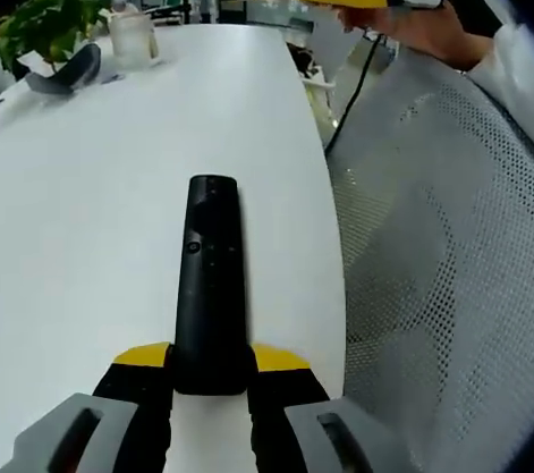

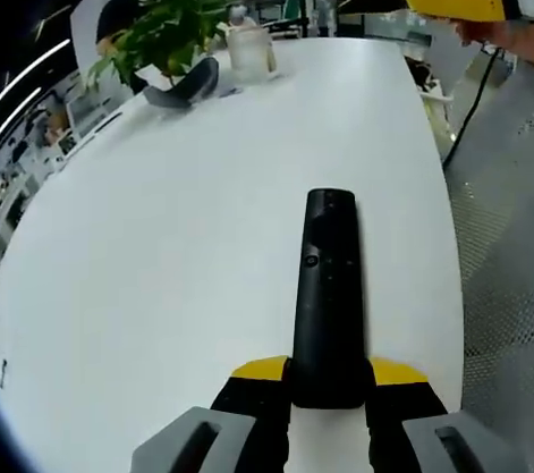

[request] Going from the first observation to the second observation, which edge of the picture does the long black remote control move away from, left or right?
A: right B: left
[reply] B
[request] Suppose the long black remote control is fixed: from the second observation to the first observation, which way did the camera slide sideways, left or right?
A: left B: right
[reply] B
